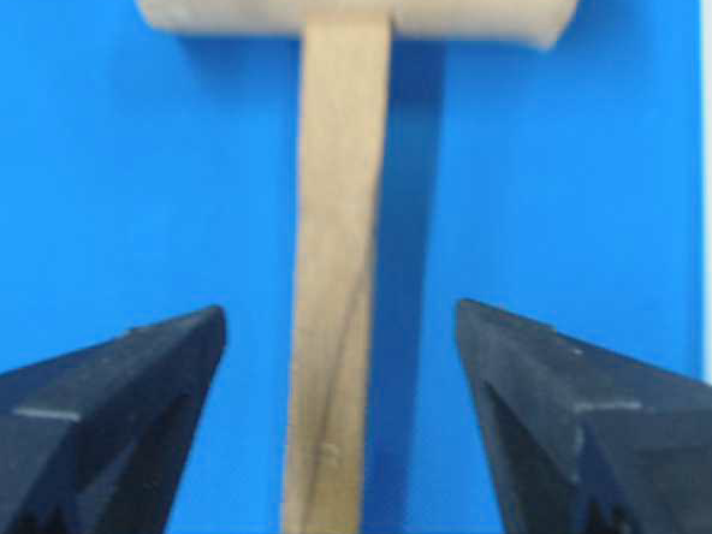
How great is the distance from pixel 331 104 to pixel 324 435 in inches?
2.87

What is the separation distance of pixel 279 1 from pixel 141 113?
0.164 feet

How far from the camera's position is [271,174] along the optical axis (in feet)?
0.65

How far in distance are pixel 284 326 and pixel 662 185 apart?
95mm

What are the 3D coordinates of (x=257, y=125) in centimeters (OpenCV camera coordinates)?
(-2.5, -3.6, 20.1)

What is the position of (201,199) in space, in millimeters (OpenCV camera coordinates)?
(-39, -17, 196)

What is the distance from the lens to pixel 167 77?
0.21 m

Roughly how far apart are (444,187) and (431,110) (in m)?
0.02

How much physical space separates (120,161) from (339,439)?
0.309 feet

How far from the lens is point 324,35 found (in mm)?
179

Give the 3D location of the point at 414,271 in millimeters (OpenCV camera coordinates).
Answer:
(14, 1, 186)

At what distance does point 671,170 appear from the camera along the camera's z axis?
0.19 metres

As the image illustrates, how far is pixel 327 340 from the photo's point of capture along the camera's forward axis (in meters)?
0.17

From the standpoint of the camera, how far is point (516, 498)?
128mm

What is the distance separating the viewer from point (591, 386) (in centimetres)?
9.7

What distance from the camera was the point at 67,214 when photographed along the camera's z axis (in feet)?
0.65

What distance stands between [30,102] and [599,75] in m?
0.15

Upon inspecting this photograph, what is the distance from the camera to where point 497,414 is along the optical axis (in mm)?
137
